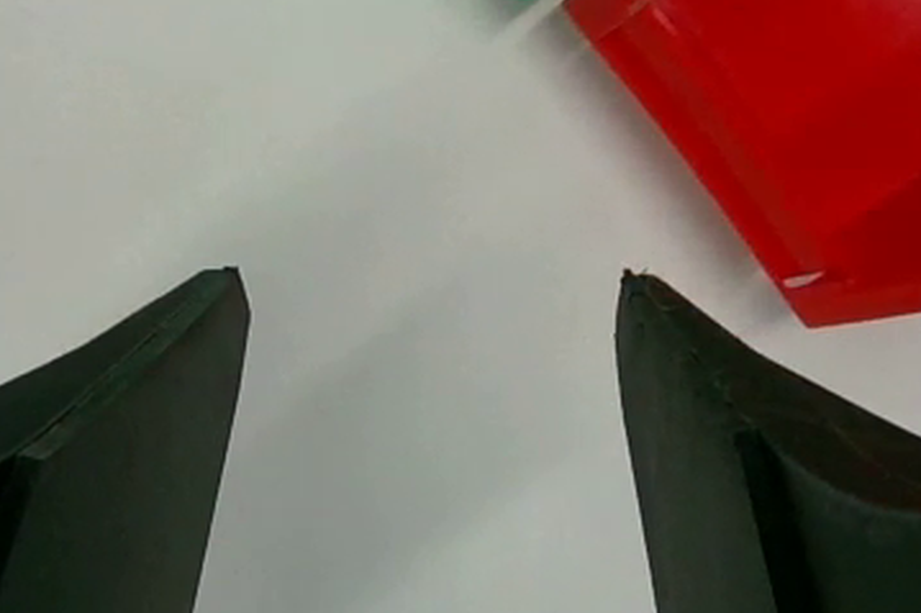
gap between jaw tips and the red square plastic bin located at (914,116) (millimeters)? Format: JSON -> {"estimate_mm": 212}
